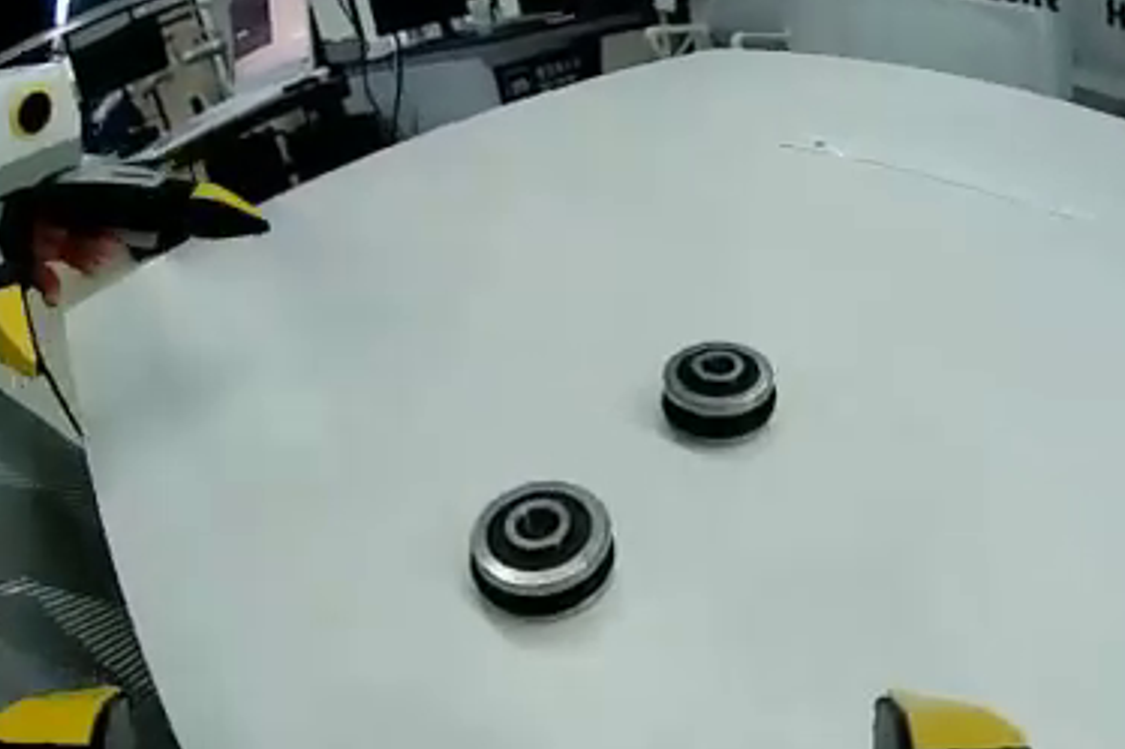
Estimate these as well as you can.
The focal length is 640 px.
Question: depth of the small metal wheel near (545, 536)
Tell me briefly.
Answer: Depth: 184 millimetres.

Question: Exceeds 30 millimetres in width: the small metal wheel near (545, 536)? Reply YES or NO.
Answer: YES

